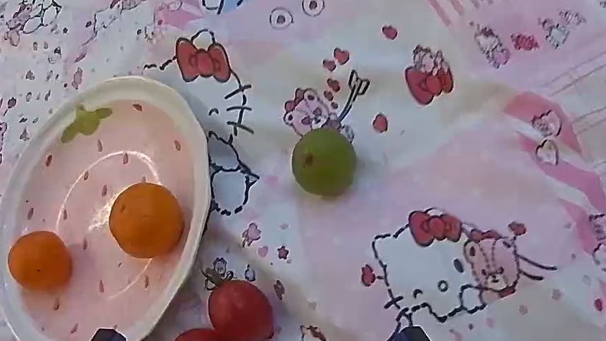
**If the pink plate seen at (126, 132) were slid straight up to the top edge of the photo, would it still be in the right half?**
No

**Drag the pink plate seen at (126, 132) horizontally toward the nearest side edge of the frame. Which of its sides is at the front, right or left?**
Left

